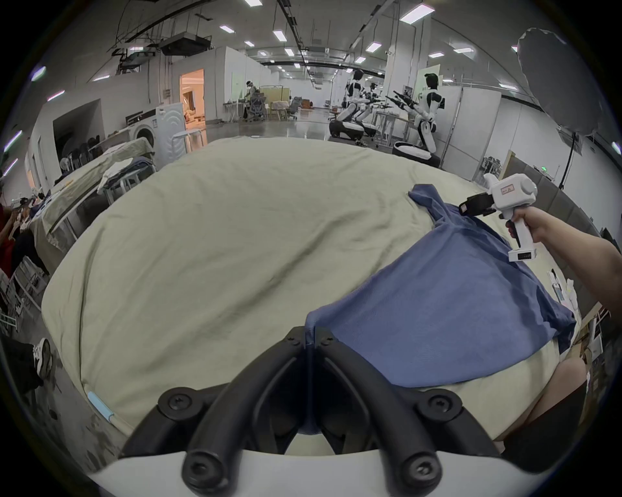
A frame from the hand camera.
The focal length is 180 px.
Operator: If I'm looking through this camera, how far away is point x=219, y=382? (Unit: metres)
Robot: 0.12 meters
Operator: Taking depth into account, what's the distance between point x=467, y=182 and point x=365, y=271? (Unit: metres)
Robot: 1.19 meters
Operator: Would you say point x=467, y=182 is behind point x=454, y=316, depth-wise, from the camera's view? Write 1 for yes and 0 for no.
Robot: 1
Operator: Is the distance from the camera to point x=233, y=116 greater than the distance to point x=227, y=264? Write 1 for yes and 0 for no.
Robot: 1
Operator: Work out how far point x=227, y=264 is from point x=219, y=382. (Unit: metres)
Robot: 0.14 meters
Operator: What is the true 3D distance from point x=233, y=116 to point x=291, y=326? (Unit: metres)
Robot: 7.62 meters
